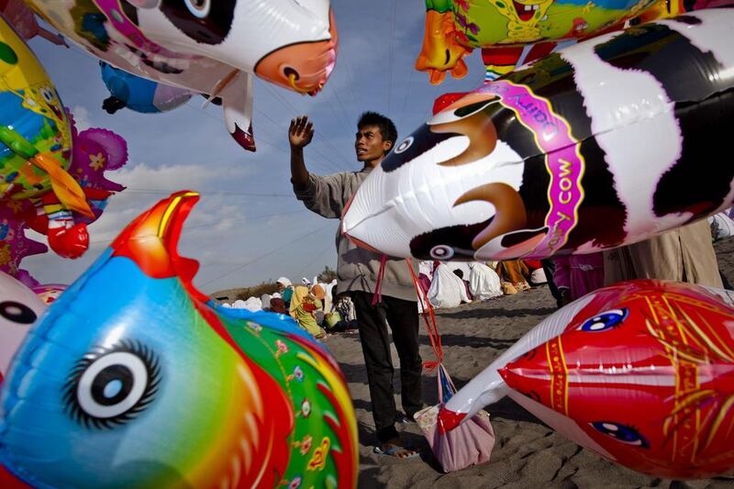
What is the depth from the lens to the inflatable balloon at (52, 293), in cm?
147.1
